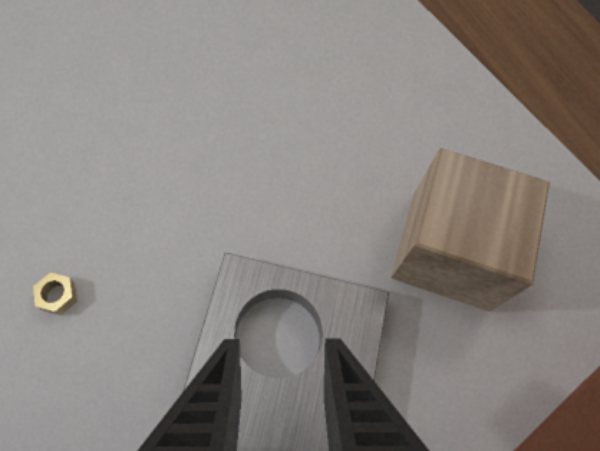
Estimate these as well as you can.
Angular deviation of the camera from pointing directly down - 22°
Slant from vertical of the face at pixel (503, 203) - 90°
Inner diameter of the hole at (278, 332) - 3.0 cm
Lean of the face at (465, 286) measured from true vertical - 0°
